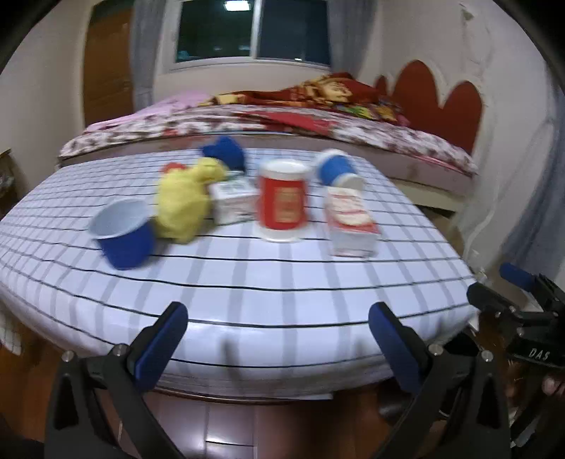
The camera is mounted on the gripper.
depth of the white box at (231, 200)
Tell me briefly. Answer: The camera is 249 mm from the white box at (231, 200).
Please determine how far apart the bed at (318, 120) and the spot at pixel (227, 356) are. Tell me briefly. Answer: Roughly 701 mm.
